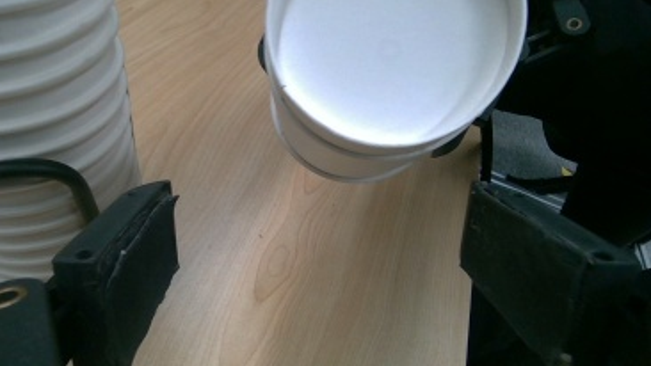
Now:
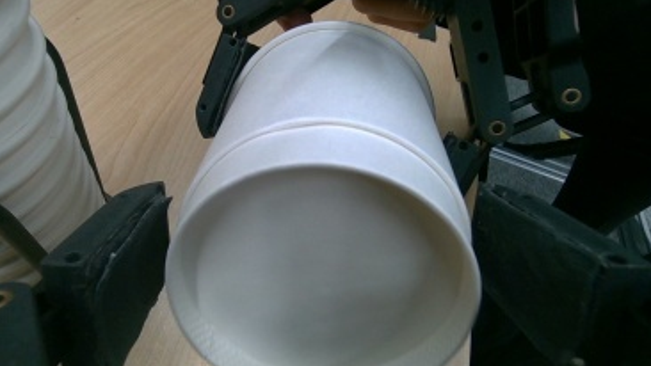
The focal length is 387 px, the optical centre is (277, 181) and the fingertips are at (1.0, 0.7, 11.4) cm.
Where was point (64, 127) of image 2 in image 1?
[126, 123]
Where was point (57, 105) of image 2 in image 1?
[124, 105]
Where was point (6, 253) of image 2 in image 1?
[77, 220]
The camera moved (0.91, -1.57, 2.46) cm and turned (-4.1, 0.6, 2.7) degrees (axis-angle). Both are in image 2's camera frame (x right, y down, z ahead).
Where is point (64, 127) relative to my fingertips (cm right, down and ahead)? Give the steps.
In image 1: (126, 123)
Lens distortion: small
Without the rotation = (126, 123) rotated by (4.1, -0.6, -2.7) degrees = (116, 101)
Parallax in x = 116 - 64 = 52 px
Pixels from centre = 116 - 277 = -161 px
Depth = (focal length × move right - pixels from centre × move ahead) / parallax = (387 × 0.91 - (-161) × 2.46) / 52 = (352.17 - (-396.06)) / 52 = 748.23 / 52 = 14.4 cm
Right of the camera = (x - centre x) × depth / focal length = (64 - 277) × 14.4 / 387 = -7.9 cm
Down from the camera = (y - centre y) × depth / focal length = (127 - 181) × 14.4 / 387 = -2.0 cm
From the fingertips = (right, down, depth) - fingertips = (-7.9, -2.0, 14.4) - (1.0, 0.7, 11.4) = (-8.9, -2.7, 3.0) cm
Would closing now pinch that exact spot? no
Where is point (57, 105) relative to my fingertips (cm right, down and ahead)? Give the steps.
In image 1: (124, 105)
Lens distortion: small
Without the rotation = (124, 105) rotated by (4.1, -0.6, -2.7) degrees = (113, 83)
Parallax in x = 113 - 57 = 56 px
Pixels from centre = 113 - 277 = -164 px
Depth = (focal length × move right - pixels from centre × move ahead) / parallax = (387 × 0.91 - (-164) × 2.46) / 56 = (352.17 - (-403.44)) / 56 = 755.61 / 56 = 13.5 cm
Right of the camera = (x - centre x) × depth / focal length = (57 - 277) × 13.5 / 387 = -7.7 cm
Down from the camera = (y - centre y) × depth / focal length = (105 - 181) × 13.5 / 387 = -2.7 cm
From the fingertips = (right, down, depth) - fingertips = (-7.7, -2.7, 13.5) - (1.0, 0.7, 11.4) = (-8.7, -3.4, 2.1) cm
Would closing now pinch that exact spot? no
